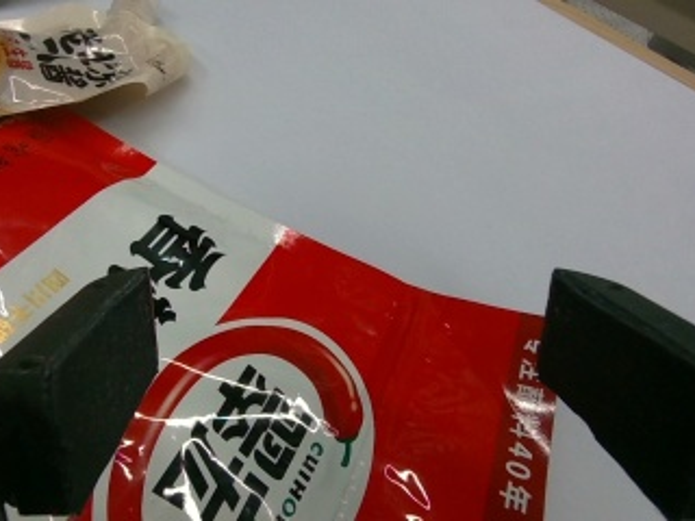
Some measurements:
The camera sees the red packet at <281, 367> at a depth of 14 centimeters.
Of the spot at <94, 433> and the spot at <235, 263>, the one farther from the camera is the spot at <235, 263>.
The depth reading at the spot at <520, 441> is 14 centimeters.
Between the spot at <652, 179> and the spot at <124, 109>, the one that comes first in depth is the spot at <124, 109>.
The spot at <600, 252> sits 22 centimeters from the camera.
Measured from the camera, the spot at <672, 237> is 24 centimeters away.
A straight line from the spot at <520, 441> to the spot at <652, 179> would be 20 centimeters long.
